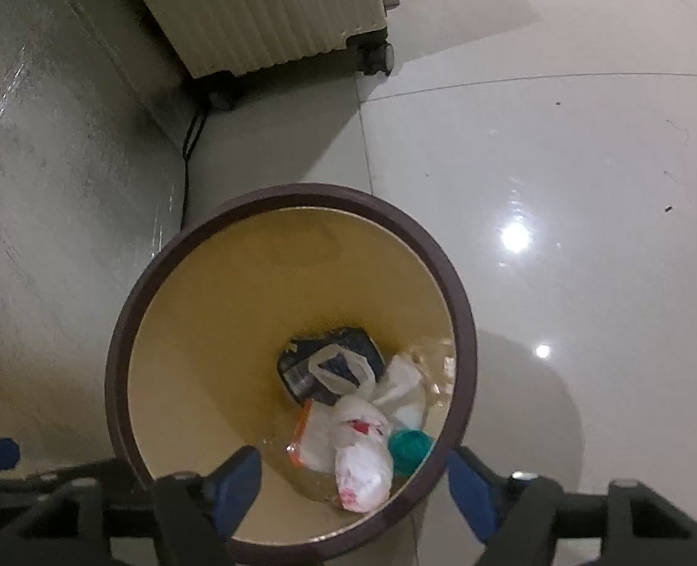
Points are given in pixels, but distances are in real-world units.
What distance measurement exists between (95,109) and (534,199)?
1.867ft

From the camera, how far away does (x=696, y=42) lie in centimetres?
65.4

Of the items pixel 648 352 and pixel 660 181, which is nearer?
pixel 648 352

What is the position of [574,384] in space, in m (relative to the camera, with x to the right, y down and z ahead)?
(0.253, 0.108, 0.463)

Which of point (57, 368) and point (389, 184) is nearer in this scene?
point (57, 368)

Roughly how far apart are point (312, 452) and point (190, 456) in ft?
0.485

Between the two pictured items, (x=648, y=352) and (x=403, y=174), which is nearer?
(x=648, y=352)

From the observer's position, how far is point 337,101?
0.729 metres

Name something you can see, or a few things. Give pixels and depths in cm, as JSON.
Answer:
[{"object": "white knotted plastic bag", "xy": [362, 470], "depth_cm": 36.8}, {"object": "teal cap", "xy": [409, 449], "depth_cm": 44.2}, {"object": "dark blue wrapper", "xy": [302, 373], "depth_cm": 47.5}]

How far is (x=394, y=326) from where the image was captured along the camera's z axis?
452 mm

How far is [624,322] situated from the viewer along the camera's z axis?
0.477m

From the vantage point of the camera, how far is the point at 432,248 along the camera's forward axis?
27.5 centimetres

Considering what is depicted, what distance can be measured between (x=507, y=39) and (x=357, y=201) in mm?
649

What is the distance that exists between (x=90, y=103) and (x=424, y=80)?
20.16 inches

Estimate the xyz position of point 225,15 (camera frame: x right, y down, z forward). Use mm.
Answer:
(-191, -425, 616)

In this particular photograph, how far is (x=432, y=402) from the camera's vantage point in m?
0.467

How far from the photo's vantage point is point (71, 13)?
0.420 metres

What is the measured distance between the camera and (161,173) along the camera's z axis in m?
0.612
